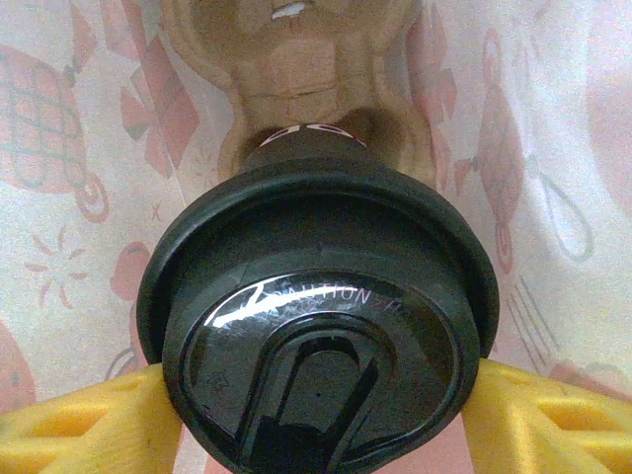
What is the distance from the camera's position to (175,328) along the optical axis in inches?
3.05

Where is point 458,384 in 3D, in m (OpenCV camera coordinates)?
(0.031, 0.032, 0.083)

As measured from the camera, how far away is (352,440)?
88mm

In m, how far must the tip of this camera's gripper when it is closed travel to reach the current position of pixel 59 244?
0.102

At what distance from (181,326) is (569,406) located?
76mm

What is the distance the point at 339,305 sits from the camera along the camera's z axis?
7.3 centimetres

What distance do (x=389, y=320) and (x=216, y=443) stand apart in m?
0.050

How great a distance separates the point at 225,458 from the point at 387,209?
6.9 cm

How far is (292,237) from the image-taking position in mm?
76

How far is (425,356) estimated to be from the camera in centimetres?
7.9

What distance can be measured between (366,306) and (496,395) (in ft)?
0.103

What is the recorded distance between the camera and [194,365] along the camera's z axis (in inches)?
3.12

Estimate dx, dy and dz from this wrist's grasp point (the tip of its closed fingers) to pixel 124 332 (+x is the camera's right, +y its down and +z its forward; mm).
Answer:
(-77, 2, 57)

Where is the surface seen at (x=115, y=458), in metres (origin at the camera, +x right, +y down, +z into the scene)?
(-0.034, 0.037, 0.064)

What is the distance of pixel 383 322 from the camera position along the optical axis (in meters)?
0.075

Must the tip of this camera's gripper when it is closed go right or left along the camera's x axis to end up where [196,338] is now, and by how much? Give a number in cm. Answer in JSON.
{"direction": "left", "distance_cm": 2.5}

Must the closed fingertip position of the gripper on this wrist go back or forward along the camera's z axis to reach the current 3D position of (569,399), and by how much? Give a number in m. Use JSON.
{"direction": "back", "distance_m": 0.022}

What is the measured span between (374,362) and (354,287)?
0.018 meters

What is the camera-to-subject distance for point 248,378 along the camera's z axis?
80mm

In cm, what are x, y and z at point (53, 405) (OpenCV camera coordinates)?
(-4.9, 3.1, 7.1)

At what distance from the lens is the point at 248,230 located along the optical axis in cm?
8.2

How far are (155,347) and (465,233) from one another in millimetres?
79
